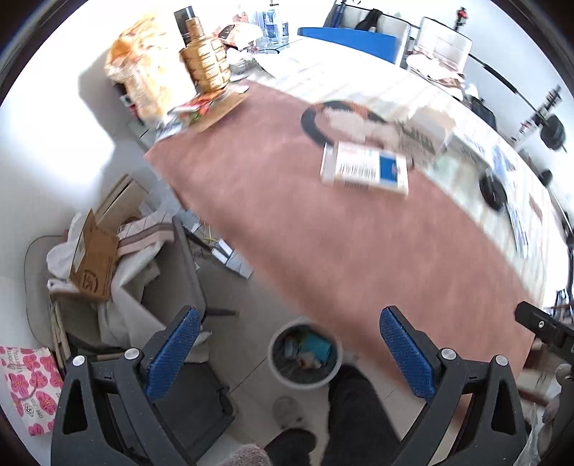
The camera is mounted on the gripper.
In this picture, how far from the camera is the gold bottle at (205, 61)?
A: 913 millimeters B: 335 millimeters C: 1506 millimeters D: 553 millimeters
B: 335 millimeters

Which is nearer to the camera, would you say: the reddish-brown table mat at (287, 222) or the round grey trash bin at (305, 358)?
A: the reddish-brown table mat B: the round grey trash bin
A: the reddish-brown table mat

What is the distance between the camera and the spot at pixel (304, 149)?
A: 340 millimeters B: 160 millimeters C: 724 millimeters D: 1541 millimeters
A: 340 millimeters

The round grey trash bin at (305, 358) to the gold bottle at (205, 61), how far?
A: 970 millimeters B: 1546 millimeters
A: 970 millimeters

